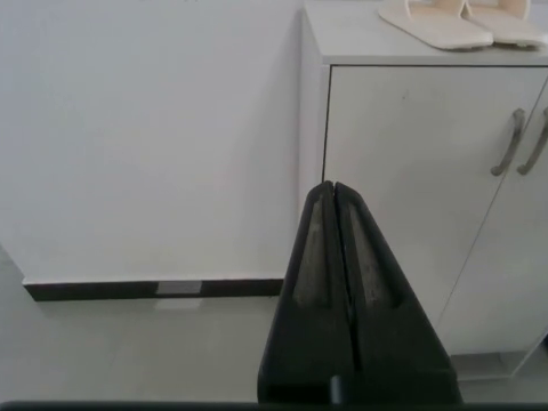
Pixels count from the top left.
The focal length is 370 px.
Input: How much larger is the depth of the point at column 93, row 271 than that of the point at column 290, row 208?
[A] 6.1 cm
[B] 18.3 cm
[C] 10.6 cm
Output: [C]
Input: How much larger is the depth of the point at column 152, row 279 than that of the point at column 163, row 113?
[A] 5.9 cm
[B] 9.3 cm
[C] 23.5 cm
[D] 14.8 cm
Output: [C]
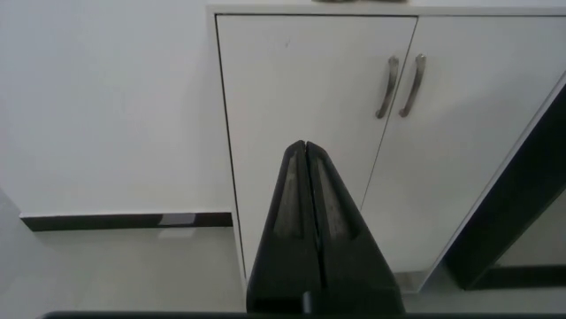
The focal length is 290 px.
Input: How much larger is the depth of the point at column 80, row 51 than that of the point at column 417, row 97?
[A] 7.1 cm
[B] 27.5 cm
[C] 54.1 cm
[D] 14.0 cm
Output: [D]
